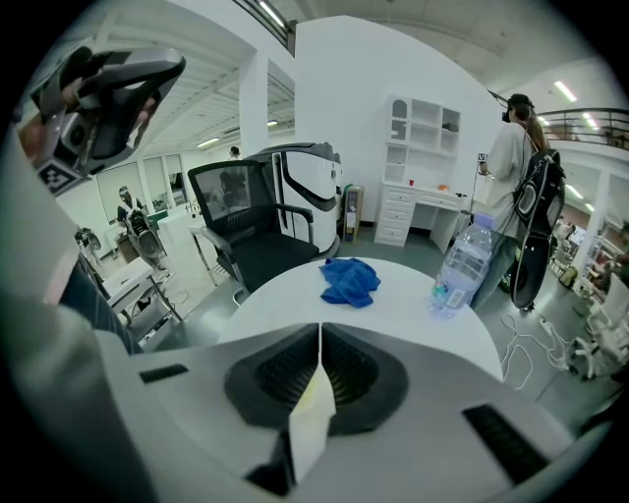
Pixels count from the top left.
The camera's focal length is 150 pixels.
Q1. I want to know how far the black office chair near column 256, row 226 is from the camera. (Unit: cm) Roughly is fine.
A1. Roughly 97 cm.

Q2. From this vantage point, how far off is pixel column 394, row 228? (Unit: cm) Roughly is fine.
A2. Roughly 167 cm.

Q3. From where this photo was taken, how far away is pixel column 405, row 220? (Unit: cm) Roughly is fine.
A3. Roughly 159 cm.

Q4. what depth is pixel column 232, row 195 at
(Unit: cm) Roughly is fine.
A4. Roughly 80 cm.

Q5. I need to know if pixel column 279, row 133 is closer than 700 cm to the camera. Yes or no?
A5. Yes.

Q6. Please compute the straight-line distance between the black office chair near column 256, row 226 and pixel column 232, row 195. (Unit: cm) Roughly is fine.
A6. Roughly 26 cm.

